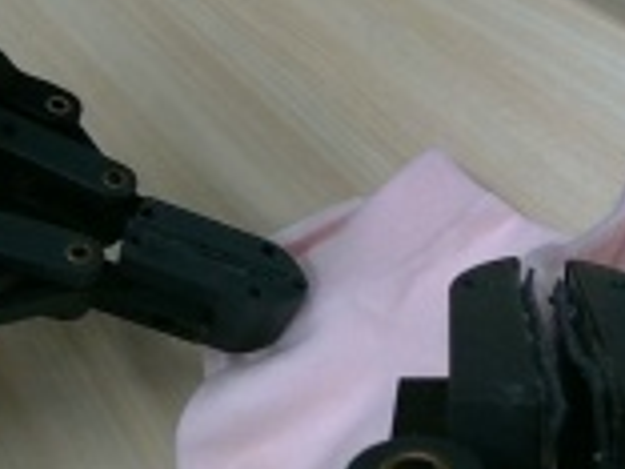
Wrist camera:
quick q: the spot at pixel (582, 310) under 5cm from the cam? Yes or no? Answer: no
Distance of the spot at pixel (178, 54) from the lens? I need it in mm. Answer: 294
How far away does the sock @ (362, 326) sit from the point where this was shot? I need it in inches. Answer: 7.5
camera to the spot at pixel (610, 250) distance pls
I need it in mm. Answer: 142
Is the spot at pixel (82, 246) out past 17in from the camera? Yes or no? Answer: no
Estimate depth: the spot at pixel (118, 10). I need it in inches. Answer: 12.5
